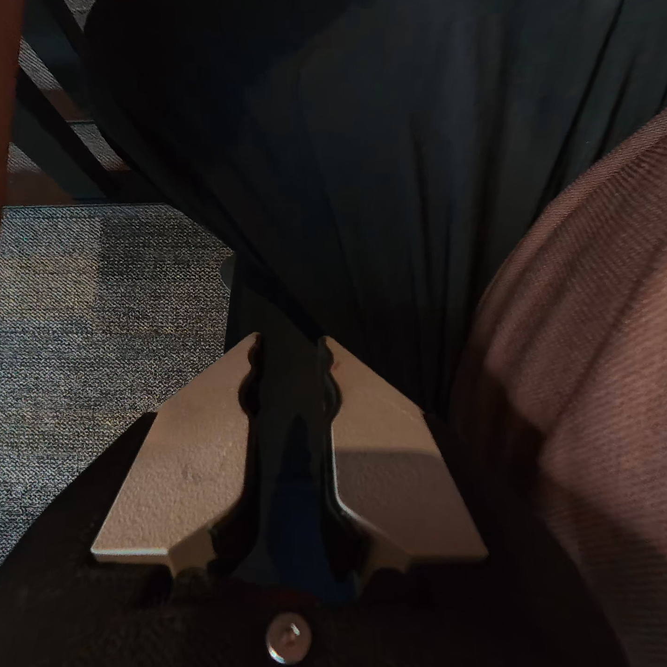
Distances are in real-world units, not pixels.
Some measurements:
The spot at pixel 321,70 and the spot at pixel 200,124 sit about 2.3 inches from each other.
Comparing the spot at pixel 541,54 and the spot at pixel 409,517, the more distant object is the spot at pixel 541,54.
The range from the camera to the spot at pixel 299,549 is 6.5 inches.
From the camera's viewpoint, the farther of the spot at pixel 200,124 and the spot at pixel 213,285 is the spot at pixel 213,285.
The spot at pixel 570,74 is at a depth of 7.6 inches.
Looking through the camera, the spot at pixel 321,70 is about 6.9 inches away.
